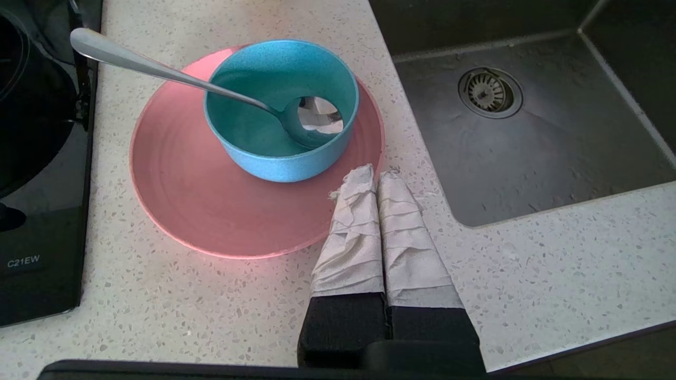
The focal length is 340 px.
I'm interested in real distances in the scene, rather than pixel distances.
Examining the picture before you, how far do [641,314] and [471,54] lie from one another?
554mm

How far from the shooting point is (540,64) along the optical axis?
66.2 centimetres

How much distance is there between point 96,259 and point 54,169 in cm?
9.2

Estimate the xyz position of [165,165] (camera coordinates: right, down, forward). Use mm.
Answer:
(-138, -22, 274)

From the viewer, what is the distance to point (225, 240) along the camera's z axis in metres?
0.248

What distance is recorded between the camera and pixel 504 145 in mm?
582

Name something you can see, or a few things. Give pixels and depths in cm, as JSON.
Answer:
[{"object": "plate", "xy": [212, 210], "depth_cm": 26.5}]

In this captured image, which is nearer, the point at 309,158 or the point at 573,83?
the point at 309,158

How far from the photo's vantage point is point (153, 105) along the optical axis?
0.926 ft

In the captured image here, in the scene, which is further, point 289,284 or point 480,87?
point 480,87

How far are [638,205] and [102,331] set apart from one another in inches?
17.31

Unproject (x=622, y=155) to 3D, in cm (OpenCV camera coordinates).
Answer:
(48.1, -6.3, 57.2)

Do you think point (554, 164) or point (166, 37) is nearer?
point (166, 37)

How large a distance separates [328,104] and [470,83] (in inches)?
18.41

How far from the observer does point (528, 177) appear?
1.814ft

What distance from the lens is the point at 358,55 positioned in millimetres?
358

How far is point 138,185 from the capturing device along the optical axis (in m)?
0.250

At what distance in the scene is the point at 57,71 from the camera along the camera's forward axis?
1.054 ft
